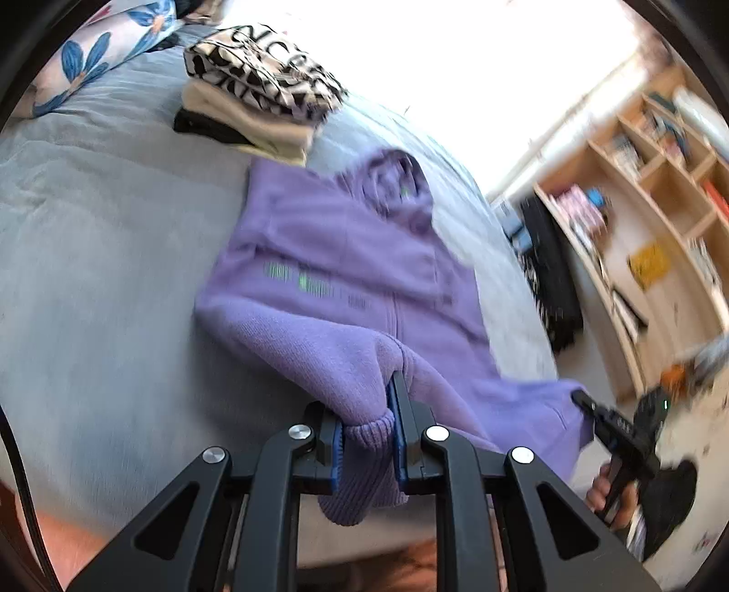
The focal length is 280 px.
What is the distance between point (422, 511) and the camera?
0.25 m

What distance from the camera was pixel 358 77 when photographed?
100.1 cm

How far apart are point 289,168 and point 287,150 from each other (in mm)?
86

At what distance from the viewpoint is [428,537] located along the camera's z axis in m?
0.24

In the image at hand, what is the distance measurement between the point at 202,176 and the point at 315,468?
40.1 centimetres

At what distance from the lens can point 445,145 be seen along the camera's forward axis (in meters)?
1.27

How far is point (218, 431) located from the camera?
191 millimetres

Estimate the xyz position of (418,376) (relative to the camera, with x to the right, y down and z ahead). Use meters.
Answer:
(0.029, 0.035, 0.142)

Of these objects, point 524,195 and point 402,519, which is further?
point 524,195

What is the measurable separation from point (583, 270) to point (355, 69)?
1557 mm

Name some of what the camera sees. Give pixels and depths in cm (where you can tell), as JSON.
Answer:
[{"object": "grey bed blanket", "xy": [91, 282]}, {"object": "purple hoodie", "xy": [338, 255], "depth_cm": 37.0}]

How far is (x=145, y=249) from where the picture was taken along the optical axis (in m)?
0.22

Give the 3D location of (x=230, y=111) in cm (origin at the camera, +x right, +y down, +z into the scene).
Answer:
(-22.0, -33.1, 34.3)

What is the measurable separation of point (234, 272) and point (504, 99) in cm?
151.9

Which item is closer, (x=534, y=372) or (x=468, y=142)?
(x=534, y=372)

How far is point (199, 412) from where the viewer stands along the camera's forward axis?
188 mm

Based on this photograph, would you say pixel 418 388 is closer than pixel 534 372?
Yes

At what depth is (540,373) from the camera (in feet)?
2.07
